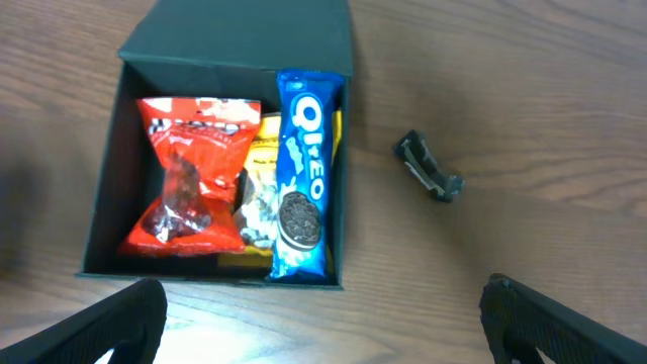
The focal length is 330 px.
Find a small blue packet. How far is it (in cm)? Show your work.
Location: (308, 87)
Endpoints: (303, 281), (310, 70)
Size in the image = √((310 - 303)² + (281 - 70)²) = 211 px
Actual size ≈ 17.2 cm
Distance from the camera = focal length × actual size / size in the image = 330 × 17.2 / 211 = 26.9 cm
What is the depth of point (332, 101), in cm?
27.8
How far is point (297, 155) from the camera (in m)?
0.26
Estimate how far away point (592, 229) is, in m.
0.36
